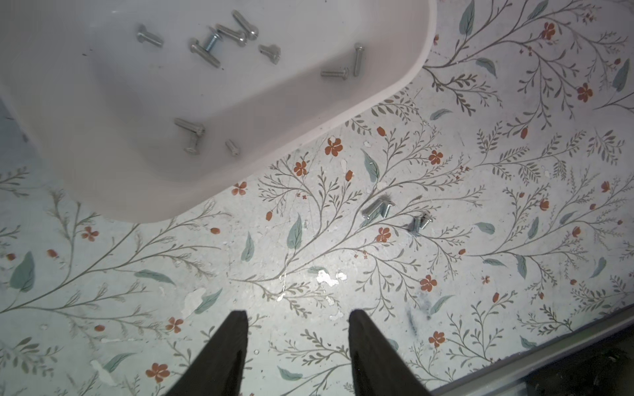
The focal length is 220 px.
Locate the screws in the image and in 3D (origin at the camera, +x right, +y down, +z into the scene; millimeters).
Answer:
[208, 57], at (-76, -105, 179)

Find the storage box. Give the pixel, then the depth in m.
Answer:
(291, 113), 0.196 m

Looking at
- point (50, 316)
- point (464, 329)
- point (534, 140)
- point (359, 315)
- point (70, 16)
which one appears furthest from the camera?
point (464, 329)

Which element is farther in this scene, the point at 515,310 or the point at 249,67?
the point at 515,310

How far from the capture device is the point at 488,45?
21.0cm

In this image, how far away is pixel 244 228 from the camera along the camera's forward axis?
8.06 inches

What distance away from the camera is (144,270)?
0.196 m

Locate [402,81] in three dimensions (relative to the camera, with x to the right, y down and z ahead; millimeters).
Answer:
(63, -69, 141)

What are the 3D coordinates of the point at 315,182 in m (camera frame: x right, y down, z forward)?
(0.011, -0.012, 0.209)

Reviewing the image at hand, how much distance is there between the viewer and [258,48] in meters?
0.186

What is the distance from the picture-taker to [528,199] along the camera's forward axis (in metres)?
0.237

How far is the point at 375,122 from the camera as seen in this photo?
0.686 feet

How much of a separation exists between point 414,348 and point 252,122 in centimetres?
27.9

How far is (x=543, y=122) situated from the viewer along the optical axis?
228 millimetres

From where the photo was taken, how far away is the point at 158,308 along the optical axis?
200 mm

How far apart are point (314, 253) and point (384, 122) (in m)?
0.135

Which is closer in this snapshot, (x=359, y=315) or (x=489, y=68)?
(x=359, y=315)

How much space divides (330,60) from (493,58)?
0.160 meters

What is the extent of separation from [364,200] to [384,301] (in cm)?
10.3
